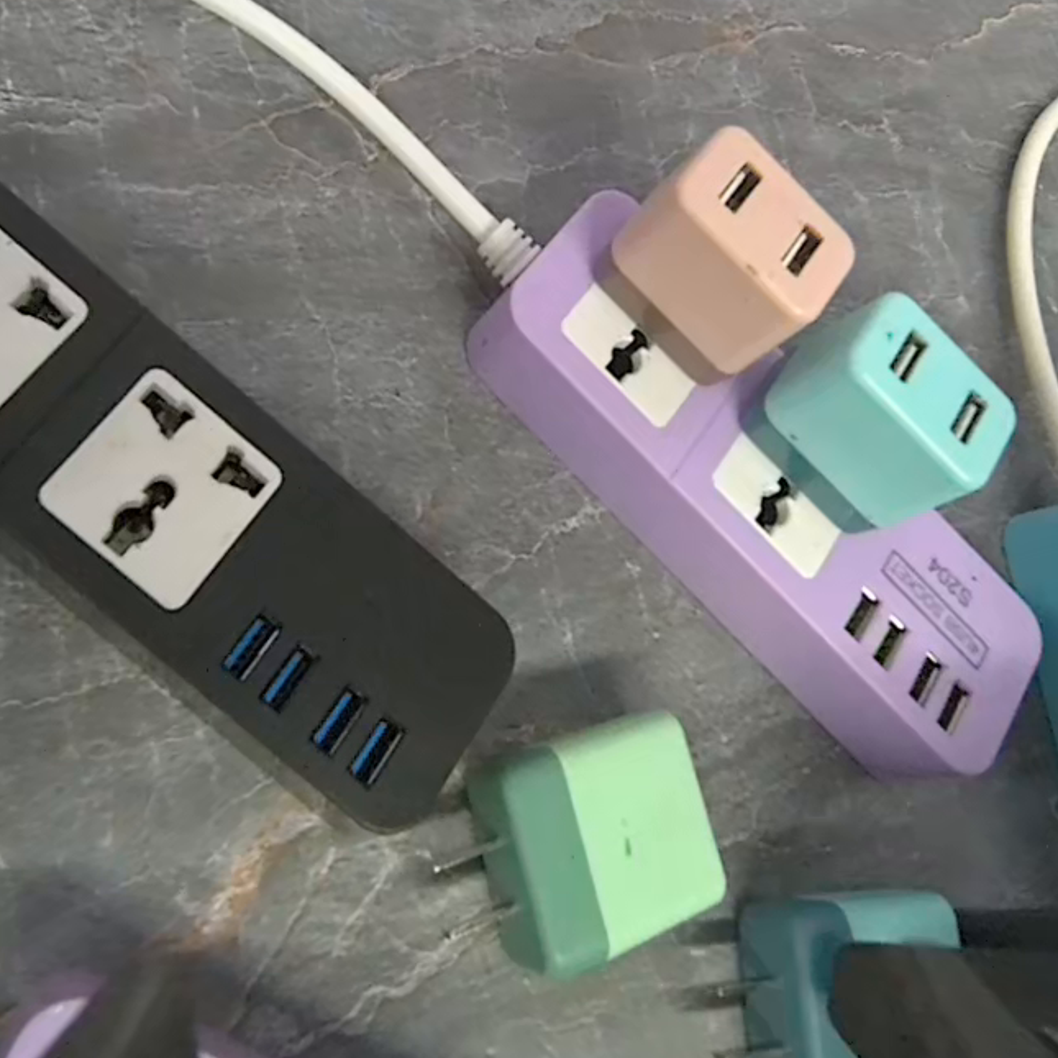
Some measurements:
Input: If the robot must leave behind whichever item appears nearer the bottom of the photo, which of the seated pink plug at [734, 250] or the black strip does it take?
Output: The seated pink plug.
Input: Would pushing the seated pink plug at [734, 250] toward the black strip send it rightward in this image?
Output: No.
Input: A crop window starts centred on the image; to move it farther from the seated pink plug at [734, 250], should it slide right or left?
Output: Left.
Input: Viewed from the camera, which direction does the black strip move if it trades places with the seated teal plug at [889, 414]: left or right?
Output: Right.
